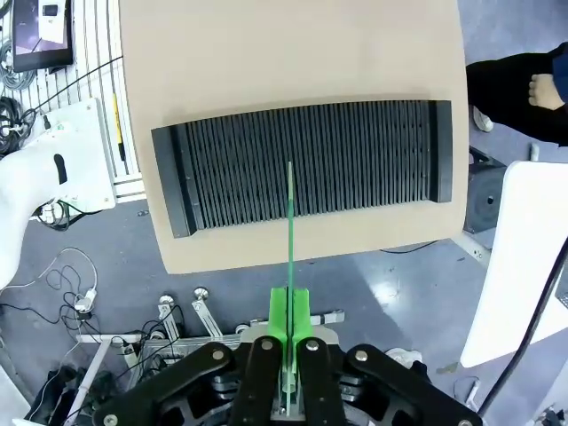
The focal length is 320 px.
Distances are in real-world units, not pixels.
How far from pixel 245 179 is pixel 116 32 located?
44.0cm

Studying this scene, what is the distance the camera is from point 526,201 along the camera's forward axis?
58.7 cm

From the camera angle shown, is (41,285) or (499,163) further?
(41,285)

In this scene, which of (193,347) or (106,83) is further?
(193,347)

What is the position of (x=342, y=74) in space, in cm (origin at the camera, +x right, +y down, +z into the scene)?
(9.5, -24.0, 47.0)

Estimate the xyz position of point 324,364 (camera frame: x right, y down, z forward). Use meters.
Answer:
(0.014, 0.047, 0.099)

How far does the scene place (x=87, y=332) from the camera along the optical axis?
5.474ft

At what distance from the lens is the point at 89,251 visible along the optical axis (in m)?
1.499

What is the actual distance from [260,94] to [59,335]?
2.133m

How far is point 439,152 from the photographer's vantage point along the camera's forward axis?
48.2 centimetres

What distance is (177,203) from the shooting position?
1.571 ft

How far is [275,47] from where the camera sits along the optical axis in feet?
1.469

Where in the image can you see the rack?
(222, 169)

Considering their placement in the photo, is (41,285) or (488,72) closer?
(488,72)

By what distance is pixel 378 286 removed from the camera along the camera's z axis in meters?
1.699

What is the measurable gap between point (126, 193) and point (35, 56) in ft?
1.241

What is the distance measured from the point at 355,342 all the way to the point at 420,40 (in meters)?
1.753

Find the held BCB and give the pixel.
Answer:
(291, 222)

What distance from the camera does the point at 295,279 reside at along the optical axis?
1642 mm
